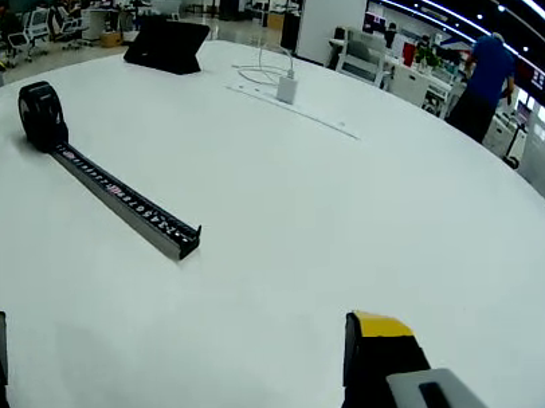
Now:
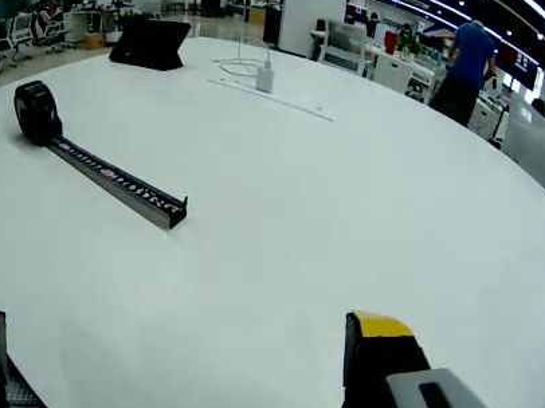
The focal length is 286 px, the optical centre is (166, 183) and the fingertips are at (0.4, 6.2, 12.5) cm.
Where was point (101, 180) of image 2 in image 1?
[107, 198]
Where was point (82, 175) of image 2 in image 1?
[86, 189]
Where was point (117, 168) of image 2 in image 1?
[124, 185]
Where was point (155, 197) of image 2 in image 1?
[164, 223]
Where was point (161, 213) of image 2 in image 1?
[171, 241]
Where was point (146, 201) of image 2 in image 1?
[155, 227]
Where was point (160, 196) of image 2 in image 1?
[171, 222]
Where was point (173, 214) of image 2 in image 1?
[185, 243]
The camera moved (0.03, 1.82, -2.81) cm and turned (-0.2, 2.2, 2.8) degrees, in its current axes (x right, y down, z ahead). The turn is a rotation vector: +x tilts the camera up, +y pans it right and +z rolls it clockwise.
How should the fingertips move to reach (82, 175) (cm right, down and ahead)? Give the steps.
In image 1: (86, 189)
Lens distortion: too large to triangulate
Depth ~ 33.0 cm
Right of the camera ~ -10.0 cm
Down from the camera ~ -0.9 cm
Offset = (right, down, depth) - fingertips = (-10.0, -0.9, 33.0) - (0.4, 6.2, 12.5) = (-10.4, -7.1, 20.5) cm
Between the fingers? no
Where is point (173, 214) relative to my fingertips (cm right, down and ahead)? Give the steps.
In image 1: (185, 243)
Lens distortion: small
With the camera's turn undone = (185, 243) rotated by (0.2, -2.2, -2.8) degrees = (177, 241)
Parallax in y = 241 - 214 = 27 px
Pixels from centre = 241 - 183 = 58 px
Depth = (focal length * move down - pixels from centre * move ahead) / parallax = (286 * 1.82 - 58 * (-2.81)) / 27 = (520.52 - (-162.98)) / 27 = 683.5 / 27 = 25.3 cm
Right of the camera = (x - centre x) * depth / focal length = (173 - 166) * 25.3 / 286 = 0.6 cm
Down from the camera = (y - centre y) * depth / focal length = (214 - 183) * 25.3 / 286 = 2.7 cm
Offset = (right, down, depth) - fingertips = (0.6, 2.7, 25.3) - (0.4, 6.2, 12.5) = (0.2, -3.5, 12.8) cm
Between the fingers? no
